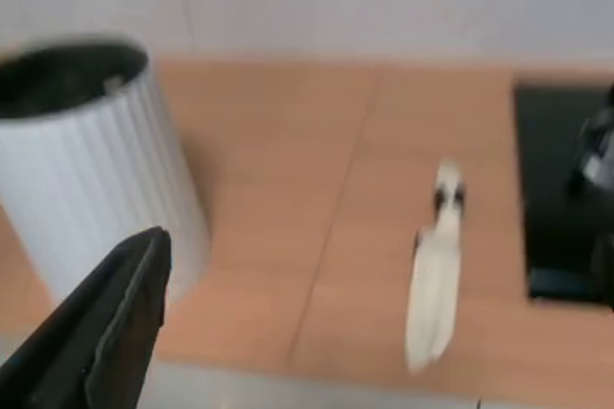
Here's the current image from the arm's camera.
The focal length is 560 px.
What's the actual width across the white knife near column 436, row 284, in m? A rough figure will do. Roughly 0.04 m
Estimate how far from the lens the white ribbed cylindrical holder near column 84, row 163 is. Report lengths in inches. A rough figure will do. Roughly 15 in
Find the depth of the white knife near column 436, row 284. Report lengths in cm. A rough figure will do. Roughly 50 cm
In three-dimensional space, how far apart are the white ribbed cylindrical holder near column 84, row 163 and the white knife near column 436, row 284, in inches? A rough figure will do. Roughly 12 in
